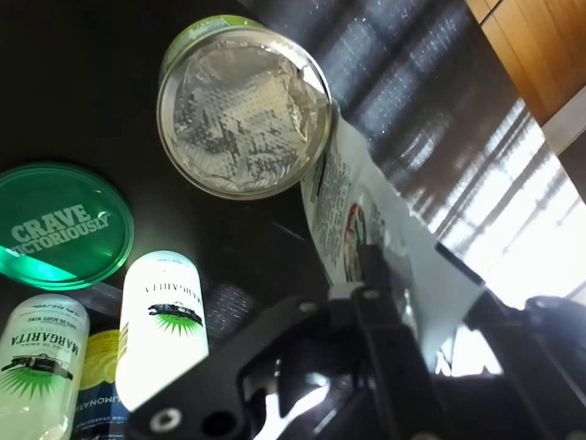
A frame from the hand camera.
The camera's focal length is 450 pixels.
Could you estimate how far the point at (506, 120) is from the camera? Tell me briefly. About 36.1 centimeters from the camera.
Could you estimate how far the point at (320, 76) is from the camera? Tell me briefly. About 23.5 centimeters from the camera.
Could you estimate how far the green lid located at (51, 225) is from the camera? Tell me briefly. About 28.9 centimeters from the camera.
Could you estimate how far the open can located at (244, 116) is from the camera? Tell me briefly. About 23.2 centimeters from the camera.
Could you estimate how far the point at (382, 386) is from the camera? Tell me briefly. About 8.2 centimeters from the camera.
